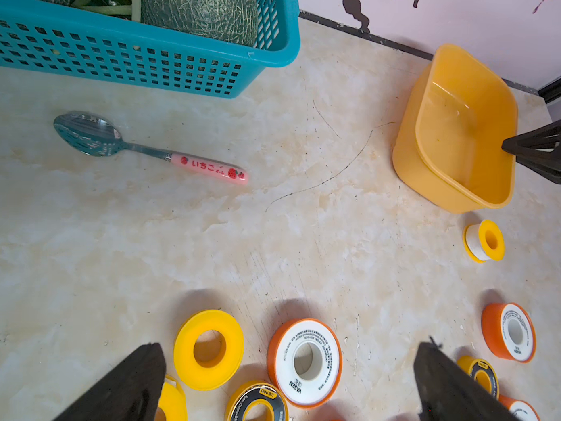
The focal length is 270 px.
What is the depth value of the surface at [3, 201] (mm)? Estimated at 222 mm.
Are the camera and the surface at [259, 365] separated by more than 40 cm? nope
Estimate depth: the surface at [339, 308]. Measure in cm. Maybe 30.3 cm.
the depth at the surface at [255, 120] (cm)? Roughly 32.7 cm.
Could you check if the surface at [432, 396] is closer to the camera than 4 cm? nope
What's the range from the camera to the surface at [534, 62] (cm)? Around 59.6 cm.
